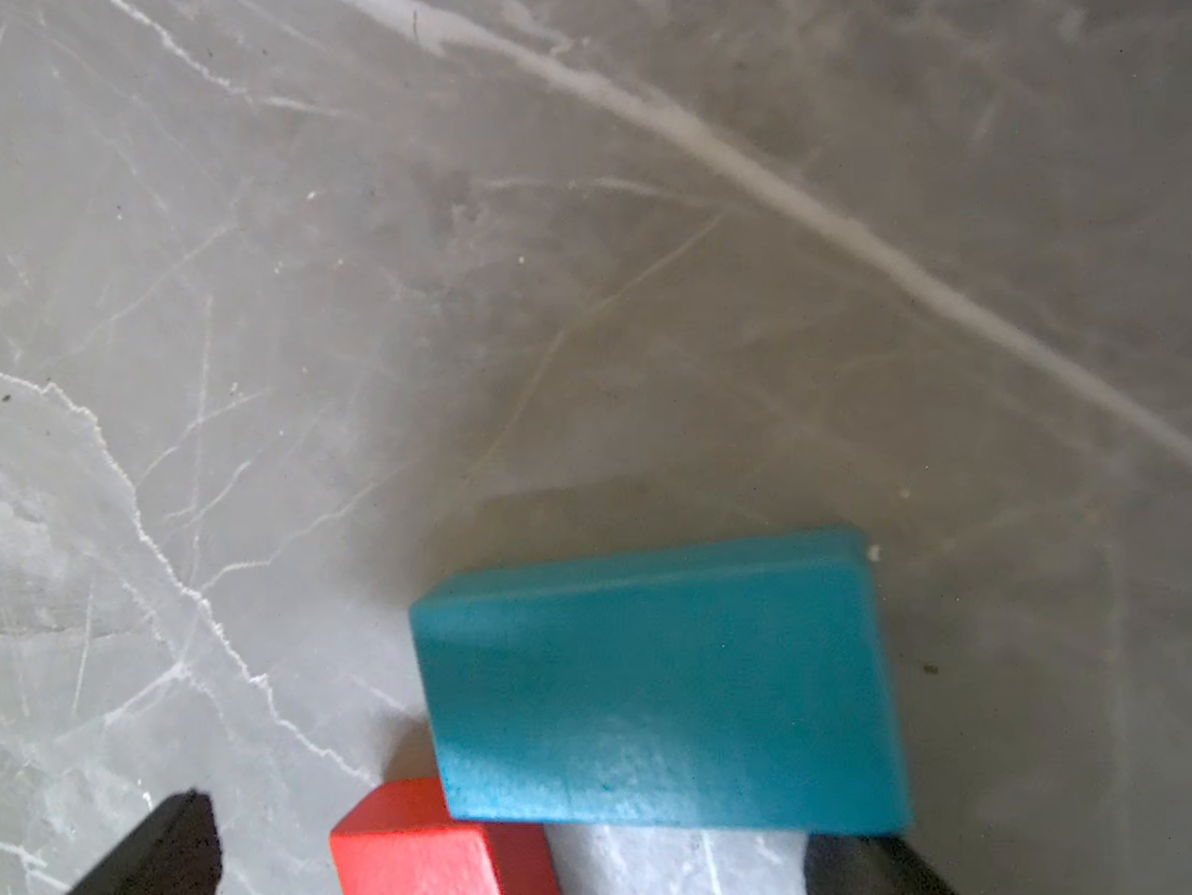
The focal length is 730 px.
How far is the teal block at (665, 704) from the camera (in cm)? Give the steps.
Physical size ≈ 5.9 cm
Opposite edges: (433, 732), (887, 678)
Size in the image = √((887 − 433)² + (732 − 678)²) = 457 px
Distance from the camera = focal length × physical size / size in the image = 730 × 5.9 / 457 = 9.4 cm
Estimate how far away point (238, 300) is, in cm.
13.0
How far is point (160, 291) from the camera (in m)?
0.138
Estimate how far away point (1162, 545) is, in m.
0.079
